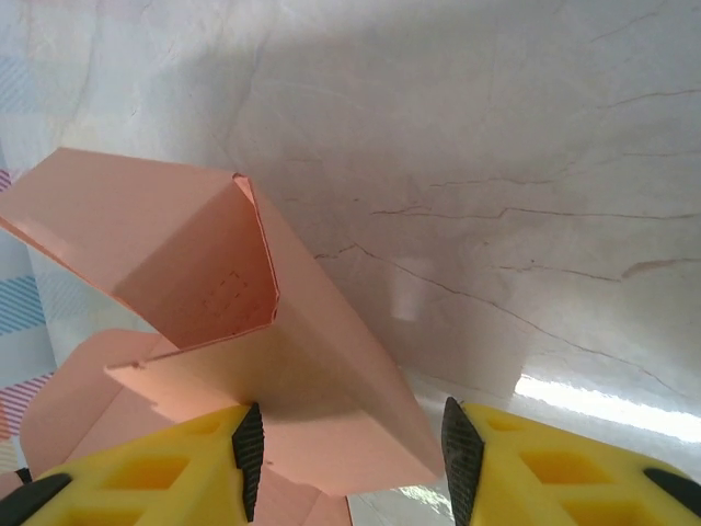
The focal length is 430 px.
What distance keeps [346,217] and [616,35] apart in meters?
0.100

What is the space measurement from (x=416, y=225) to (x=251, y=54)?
110 millimetres

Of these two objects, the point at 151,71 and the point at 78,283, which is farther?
the point at 78,283

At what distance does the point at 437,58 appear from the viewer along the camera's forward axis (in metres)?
0.128

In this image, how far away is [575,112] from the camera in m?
0.105

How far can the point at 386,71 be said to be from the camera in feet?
0.464

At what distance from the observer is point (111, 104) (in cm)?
31.0

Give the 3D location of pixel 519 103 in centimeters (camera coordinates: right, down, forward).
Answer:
(4.7, -4.3, 11.4)

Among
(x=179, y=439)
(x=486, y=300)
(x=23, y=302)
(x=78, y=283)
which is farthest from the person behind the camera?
(x=23, y=302)

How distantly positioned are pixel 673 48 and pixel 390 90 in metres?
0.076

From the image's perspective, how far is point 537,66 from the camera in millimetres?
109

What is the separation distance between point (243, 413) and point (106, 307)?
40.4 centimetres

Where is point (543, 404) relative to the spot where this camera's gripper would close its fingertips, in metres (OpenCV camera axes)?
(0.057, 0.007, 0.034)

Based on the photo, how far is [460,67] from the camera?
0.405 ft

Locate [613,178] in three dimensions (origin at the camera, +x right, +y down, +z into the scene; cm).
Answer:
(6.5, -2.1, 10.3)

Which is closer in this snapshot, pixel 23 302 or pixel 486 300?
pixel 486 300

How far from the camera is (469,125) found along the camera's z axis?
0.411 ft

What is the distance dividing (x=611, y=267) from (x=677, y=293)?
14mm

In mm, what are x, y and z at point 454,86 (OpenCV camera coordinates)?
(32, -52, 126)

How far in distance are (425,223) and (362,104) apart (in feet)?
0.158

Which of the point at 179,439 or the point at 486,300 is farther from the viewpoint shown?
the point at 486,300

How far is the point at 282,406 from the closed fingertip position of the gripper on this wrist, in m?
0.016

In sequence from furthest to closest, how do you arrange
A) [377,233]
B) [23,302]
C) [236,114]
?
[23,302]
[236,114]
[377,233]

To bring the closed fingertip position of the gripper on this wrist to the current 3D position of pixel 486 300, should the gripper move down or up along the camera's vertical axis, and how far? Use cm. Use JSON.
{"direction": "up", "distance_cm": 2.4}

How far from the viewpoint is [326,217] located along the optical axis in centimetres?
17.6

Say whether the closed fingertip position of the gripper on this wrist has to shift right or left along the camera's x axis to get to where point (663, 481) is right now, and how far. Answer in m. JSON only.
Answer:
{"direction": "right", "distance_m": 0.042}

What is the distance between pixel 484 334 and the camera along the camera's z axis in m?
0.136
